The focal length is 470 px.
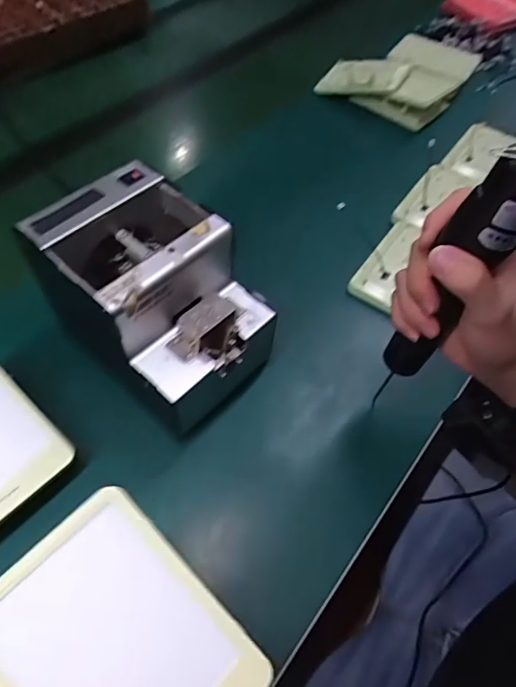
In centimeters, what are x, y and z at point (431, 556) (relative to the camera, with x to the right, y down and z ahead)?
(19.2, 23.6, 51.7)

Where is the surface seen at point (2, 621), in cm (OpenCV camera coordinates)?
(-13.8, 15.0, 25.1)

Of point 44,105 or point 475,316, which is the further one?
point 44,105

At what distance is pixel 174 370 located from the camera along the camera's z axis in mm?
380

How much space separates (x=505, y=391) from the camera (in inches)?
14.22

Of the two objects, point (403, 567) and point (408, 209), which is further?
point (408, 209)

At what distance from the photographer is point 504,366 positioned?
0.333 m

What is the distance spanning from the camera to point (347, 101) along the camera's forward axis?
29.38 inches

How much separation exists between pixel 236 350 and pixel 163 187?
0.157m

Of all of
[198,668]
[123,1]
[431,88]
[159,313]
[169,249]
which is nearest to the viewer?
[198,668]

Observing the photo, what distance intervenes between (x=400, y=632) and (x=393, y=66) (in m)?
0.774

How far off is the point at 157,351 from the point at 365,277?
0.852 ft

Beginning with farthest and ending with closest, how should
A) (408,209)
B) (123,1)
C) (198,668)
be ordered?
(123,1)
(408,209)
(198,668)

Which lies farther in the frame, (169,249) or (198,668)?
(169,249)

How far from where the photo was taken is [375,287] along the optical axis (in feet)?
1.712

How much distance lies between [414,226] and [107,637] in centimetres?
52.1

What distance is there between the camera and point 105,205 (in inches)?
14.92

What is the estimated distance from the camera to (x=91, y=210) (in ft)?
1.229

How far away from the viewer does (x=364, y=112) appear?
0.731m

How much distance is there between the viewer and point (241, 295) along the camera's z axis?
42.0 centimetres

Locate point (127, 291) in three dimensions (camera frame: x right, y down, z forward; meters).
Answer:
(-0.094, -0.038, 0.336)

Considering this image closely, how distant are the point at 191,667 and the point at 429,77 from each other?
852 millimetres

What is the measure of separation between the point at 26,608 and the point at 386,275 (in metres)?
0.446
